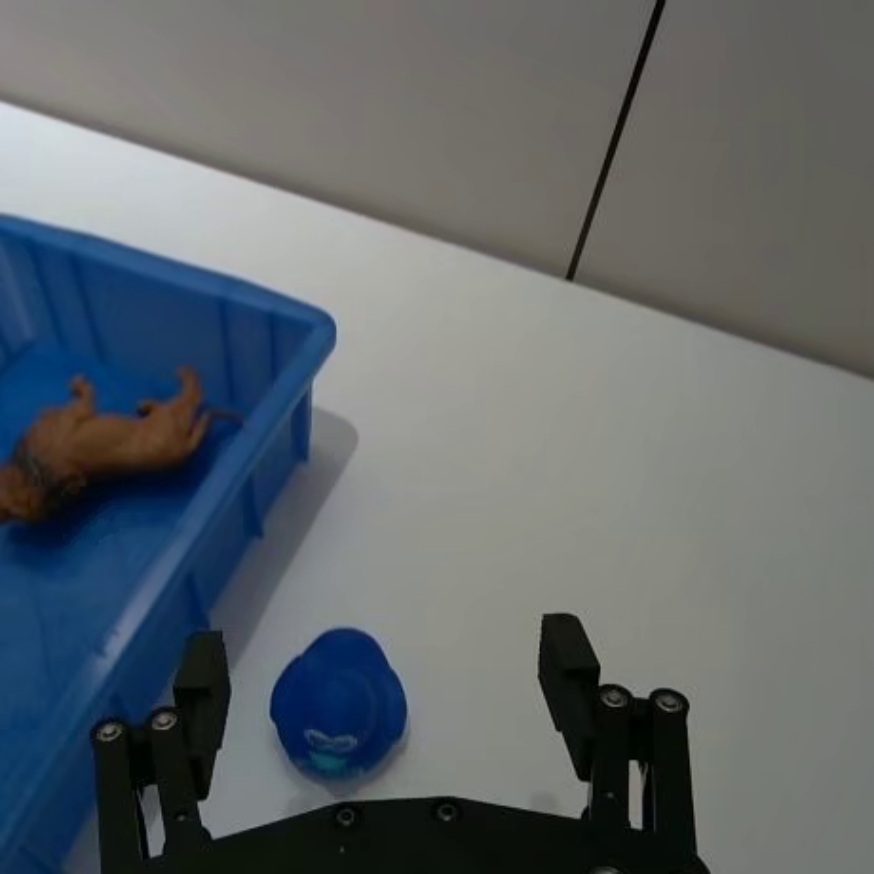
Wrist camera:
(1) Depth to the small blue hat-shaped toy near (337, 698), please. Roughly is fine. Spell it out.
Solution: twenty-four centimetres
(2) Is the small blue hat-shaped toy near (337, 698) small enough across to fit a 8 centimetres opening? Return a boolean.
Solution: true
